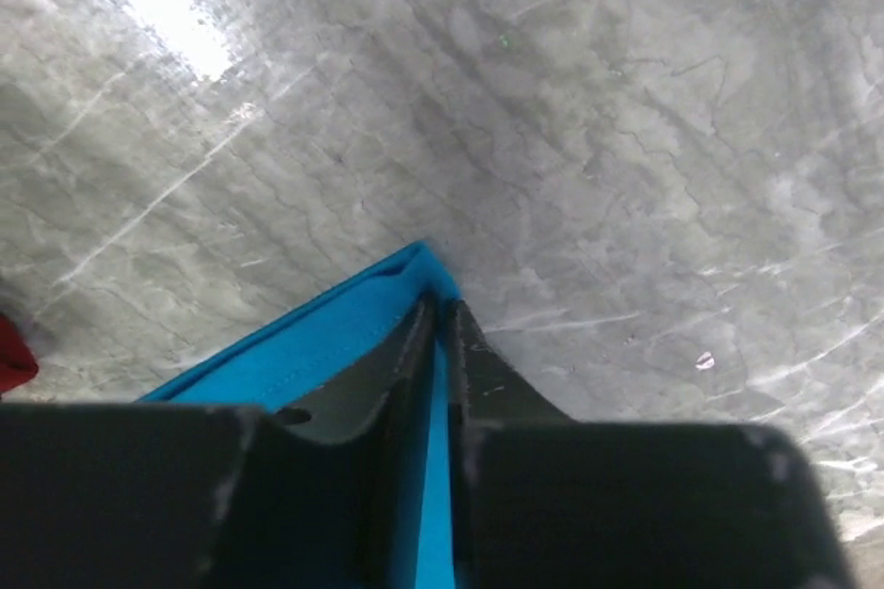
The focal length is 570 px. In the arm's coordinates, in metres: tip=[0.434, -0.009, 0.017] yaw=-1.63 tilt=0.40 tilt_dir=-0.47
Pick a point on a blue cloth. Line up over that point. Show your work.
Blue cloth: at (308, 345)
Going straight down, the gripper lands at: (438, 301)
Offset right in the image: about -0.035 m
Offset up in the image: about -0.011 m
Image right, in the arm's axes = (cos(yaw), sin(yaw)) = (cos(-1.63), sin(-1.63)) = (-0.059, -0.998)
Image up, in the arm's axes = (-sin(yaw), cos(yaw)) = (0.998, -0.059)
Move = offset right * image right + offset up * image up = -0.035 * (-0.059, -0.998) + (-0.011) * (0.998, -0.059) = (-0.009, 0.036) m
New position = tip + move = (0.434, -0.009) + (-0.009, 0.036) = (0.425, 0.027) m
Length of the move = sqrt((-0.009)^2 + 0.036^2) = 0.037 m
Lined up before moving (within 0.02 m)? 0.037 >= 0.02, so no
